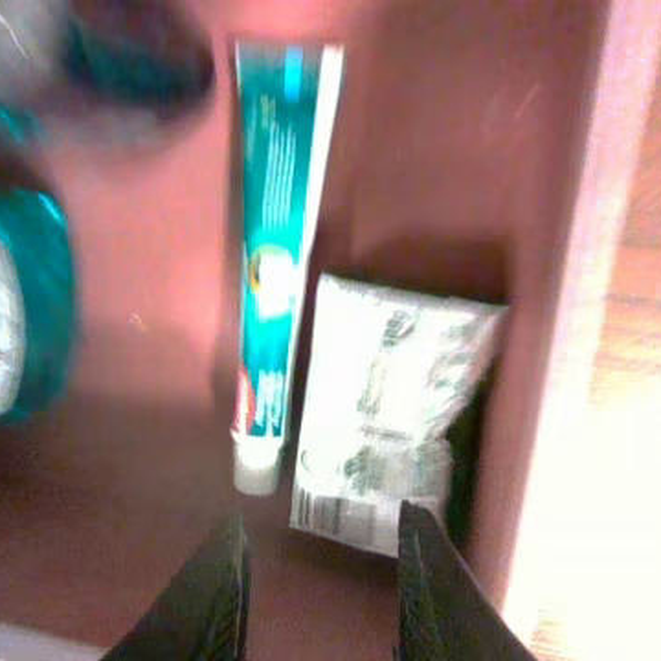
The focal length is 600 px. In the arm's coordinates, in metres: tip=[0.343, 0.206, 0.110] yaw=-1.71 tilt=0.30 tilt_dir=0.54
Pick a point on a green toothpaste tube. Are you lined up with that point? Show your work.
Green toothpaste tube: at (289, 74)
Where the gripper would land: (355, 388)
Error right in the image ≈ -0.025 m
Error up in the image ≈ 0.095 m
Image right, in the arm's axes = (cos(yaw), sin(yaw)) = (cos(-1.71), sin(-1.71)) = (-0.139, -0.990)
Image up, in the arm's axes = (-sin(yaw), cos(yaw)) = (0.990, -0.139)
Move = error right · image right + error up · image up = -0.025 · (-0.139, -0.990) + 0.095 · (0.990, -0.139) = (0.098, 0.012) m
New position = tip + move = (0.343, 0.206) + (0.098, 0.012) = (0.441, 0.218) m
Distance to move = √(0.098² + 0.012²) = 0.099 m
Lined up (within 0.02 m)? 0.099 ≥ 0.02, so no
